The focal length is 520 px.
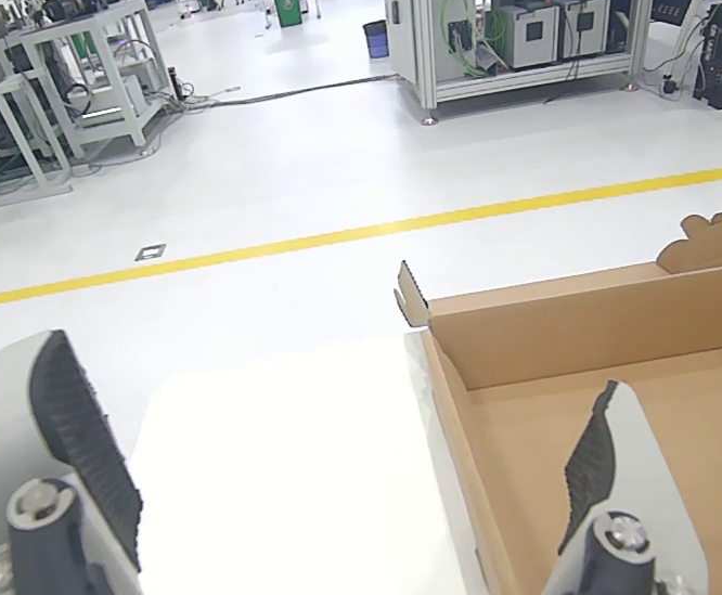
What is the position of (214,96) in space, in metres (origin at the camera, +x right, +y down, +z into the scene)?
(-1.168, -1.588, 4.233)

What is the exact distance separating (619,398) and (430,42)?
3.121 m

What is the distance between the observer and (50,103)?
3303 millimetres

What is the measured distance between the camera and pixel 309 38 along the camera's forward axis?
512.6 centimetres

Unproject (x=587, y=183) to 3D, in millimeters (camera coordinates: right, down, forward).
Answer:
(917, -458, 2202)

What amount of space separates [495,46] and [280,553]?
10.739ft

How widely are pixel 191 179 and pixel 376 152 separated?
40.83 inches

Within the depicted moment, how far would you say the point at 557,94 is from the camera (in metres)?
3.088

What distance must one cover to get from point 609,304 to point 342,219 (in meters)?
1.901

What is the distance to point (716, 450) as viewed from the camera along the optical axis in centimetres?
33.5

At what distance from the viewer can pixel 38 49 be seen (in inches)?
127.31

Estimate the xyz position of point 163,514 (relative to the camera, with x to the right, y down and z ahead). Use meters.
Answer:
(-0.140, 0.153, 0.345)

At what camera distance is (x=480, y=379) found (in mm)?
410

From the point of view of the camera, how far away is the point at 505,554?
9.11 inches

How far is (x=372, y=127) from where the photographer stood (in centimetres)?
311.0

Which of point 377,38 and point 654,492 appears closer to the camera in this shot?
point 654,492

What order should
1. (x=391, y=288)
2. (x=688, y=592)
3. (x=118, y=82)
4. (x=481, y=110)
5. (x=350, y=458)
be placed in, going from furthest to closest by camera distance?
1. (x=118, y=82)
2. (x=481, y=110)
3. (x=391, y=288)
4. (x=350, y=458)
5. (x=688, y=592)

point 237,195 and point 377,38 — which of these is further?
point 377,38

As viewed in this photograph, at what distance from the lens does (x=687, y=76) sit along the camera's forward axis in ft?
9.684

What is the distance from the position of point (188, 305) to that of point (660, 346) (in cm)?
170.6

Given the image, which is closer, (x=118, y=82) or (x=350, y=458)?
(x=350, y=458)

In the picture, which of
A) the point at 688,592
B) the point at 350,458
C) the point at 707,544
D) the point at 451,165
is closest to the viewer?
the point at 688,592

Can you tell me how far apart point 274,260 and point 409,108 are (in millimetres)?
1696
